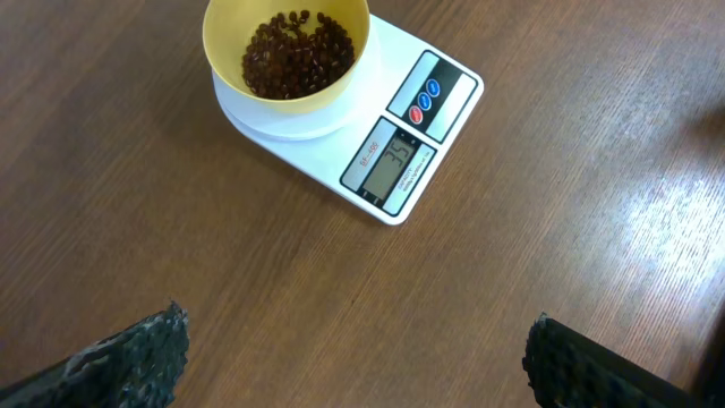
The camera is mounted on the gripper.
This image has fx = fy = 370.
Quick one: lateral offset from the jaws to the display @ (390, 159)? -> Looks like 0.9 in right.
Give the distance from the end effector fingertips to the scale @ (395, 57). -> It's 10.9 in.
Where along the depth axis is the display @ (390, 159), counting from the camera? -> Somewhere near 12.0 in.
